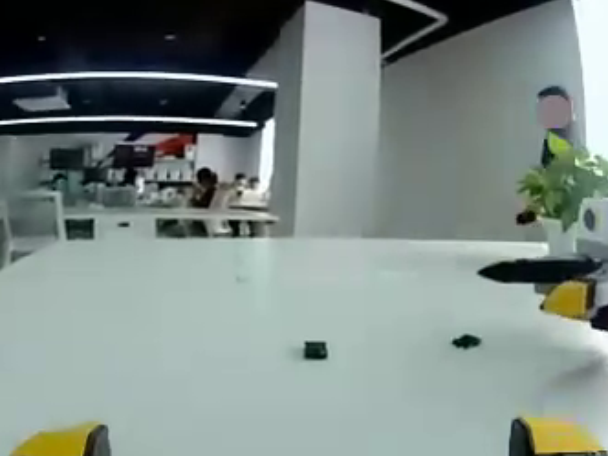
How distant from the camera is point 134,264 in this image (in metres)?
0.618

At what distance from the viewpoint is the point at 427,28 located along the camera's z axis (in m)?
3.187

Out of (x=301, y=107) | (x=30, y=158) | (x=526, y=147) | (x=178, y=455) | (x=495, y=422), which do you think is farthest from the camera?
(x=30, y=158)

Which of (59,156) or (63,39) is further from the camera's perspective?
(59,156)

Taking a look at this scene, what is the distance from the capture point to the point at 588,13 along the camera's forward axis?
1862 mm

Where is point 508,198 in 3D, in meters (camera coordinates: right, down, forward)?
(1.518, -0.232, 2.604)

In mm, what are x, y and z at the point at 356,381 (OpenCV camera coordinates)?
(37, 106, 253)

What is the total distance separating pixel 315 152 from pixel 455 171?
123.1 centimetres

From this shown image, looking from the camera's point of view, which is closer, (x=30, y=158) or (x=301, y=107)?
(x=301, y=107)

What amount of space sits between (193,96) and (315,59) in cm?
268.9

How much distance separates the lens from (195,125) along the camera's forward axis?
5.312 metres

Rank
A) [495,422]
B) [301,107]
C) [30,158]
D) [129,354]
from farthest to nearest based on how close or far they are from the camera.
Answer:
[30,158] > [301,107] > [129,354] > [495,422]

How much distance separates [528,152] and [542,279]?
256.9cm

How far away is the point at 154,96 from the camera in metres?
4.852

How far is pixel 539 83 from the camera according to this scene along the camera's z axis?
2.297m

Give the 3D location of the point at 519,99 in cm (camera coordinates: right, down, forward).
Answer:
(161.2, -97.8, 248.3)

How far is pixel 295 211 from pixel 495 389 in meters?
2.671

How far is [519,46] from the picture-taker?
2.426m

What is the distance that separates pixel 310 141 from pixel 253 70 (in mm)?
1975

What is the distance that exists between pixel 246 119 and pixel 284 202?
261.4cm

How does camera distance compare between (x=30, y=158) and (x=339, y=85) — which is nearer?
(x=339, y=85)

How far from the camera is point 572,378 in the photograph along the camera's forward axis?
235mm

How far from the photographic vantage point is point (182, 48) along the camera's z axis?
3.788 meters
